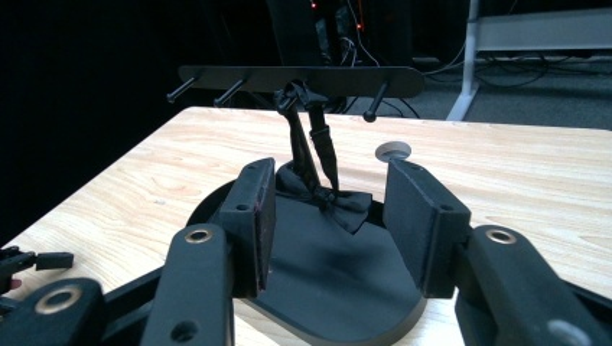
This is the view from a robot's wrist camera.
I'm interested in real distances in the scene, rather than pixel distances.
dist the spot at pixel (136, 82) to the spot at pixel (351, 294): 52 inches
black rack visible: Yes
